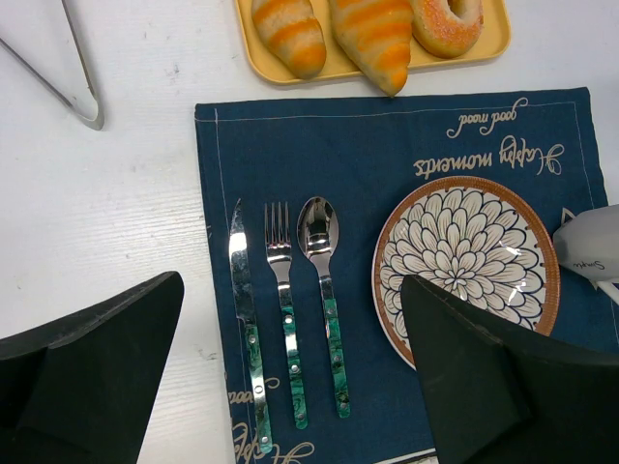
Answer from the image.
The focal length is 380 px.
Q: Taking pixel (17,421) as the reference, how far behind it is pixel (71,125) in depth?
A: 274 mm farther.
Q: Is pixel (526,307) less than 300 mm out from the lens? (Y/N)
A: N
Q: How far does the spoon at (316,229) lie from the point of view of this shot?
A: It's about 357 mm away.
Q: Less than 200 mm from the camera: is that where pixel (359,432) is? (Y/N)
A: N
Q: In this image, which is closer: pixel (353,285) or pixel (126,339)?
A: The nearer one is pixel (126,339).
